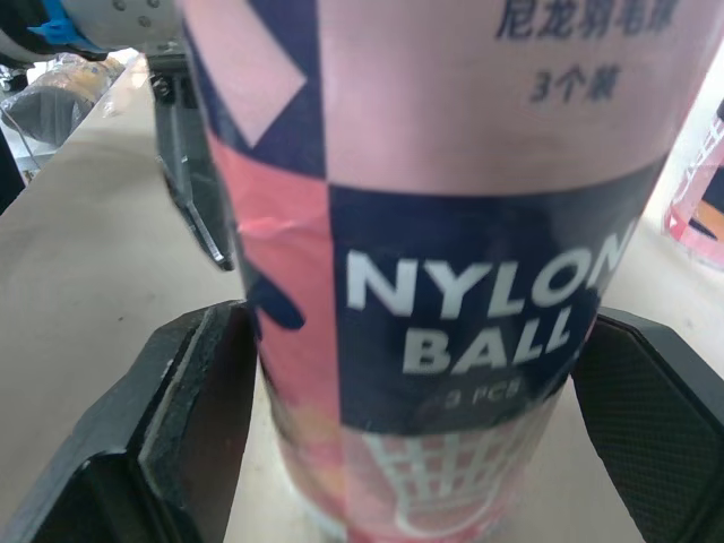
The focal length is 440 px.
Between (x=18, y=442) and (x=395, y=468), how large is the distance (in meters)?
0.103

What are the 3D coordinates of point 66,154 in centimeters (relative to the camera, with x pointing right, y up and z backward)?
(-17.4, 7.1, -25.8)

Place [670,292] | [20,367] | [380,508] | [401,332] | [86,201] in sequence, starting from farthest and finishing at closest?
[86,201]
[670,292]
[20,367]
[380,508]
[401,332]

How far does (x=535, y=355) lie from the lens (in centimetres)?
6.1

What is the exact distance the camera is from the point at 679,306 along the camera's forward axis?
16.4 cm

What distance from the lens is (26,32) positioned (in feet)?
0.723

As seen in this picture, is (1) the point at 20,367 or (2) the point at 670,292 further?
(2) the point at 670,292

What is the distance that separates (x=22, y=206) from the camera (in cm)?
21.1

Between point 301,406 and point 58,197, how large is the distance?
0.215 m

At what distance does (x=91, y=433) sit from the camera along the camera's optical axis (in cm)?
5.6

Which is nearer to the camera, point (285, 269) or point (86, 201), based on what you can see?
point (285, 269)

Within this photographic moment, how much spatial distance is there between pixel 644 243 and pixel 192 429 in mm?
205

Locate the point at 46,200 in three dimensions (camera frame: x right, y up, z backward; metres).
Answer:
(-0.155, 0.037, -0.216)

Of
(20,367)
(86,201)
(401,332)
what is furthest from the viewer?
(86,201)

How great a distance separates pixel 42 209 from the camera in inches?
8.23

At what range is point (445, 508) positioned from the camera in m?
0.077

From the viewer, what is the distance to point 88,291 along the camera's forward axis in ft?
0.529

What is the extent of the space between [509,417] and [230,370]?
0.045 metres

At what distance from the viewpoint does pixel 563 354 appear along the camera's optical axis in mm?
64

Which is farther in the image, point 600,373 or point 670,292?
point 670,292

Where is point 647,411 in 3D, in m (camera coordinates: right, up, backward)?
(0.044, -0.021, -0.068)

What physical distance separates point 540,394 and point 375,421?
1.02 inches
